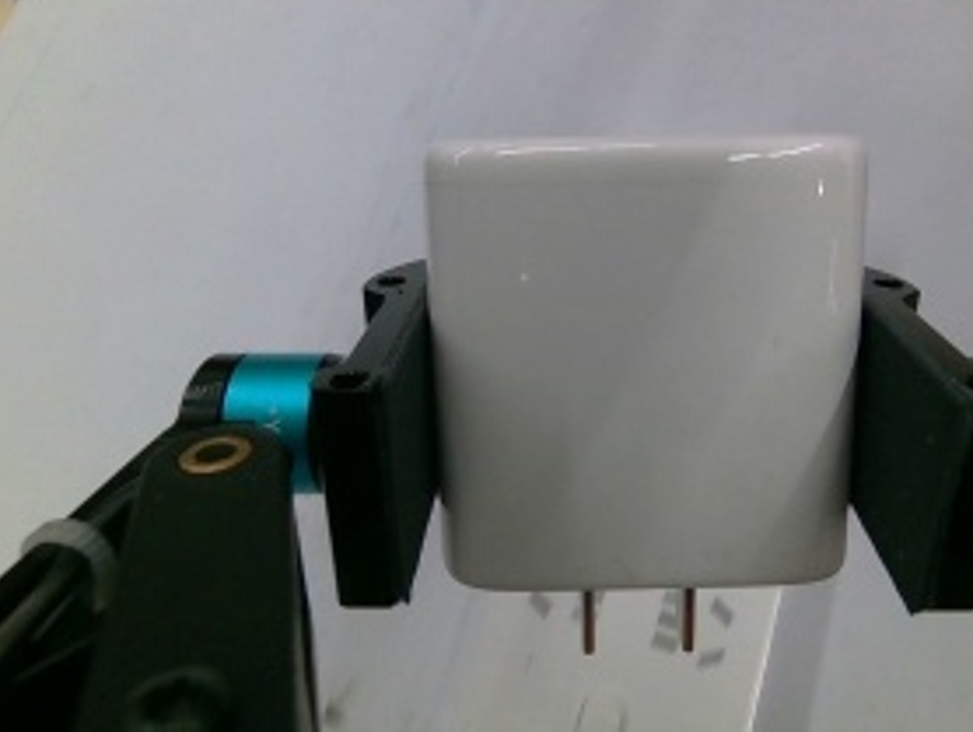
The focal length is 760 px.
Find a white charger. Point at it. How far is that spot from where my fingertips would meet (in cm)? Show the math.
Where the fingertips would meet: pixel (628, 362), depth ≈ 11.4 cm
White charger: pixel (649, 260), depth ≈ 8.0 cm
Ahead = object depth - fingertip depth = 8.0 - 11.4 = -3.4 cm
Right of the fingertips ≈ -0.1 cm
Down from the fingertips ≈ -1.3 cm
Straight-line distance = sqrt(ahead^2 + right^2 + down^2) = sqrt((-3.4)^2 + (-0.1)^2 + (-1.3)^2) = 3.6 cm
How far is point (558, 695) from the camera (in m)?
0.225
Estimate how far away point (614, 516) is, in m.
0.087
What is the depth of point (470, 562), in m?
0.091
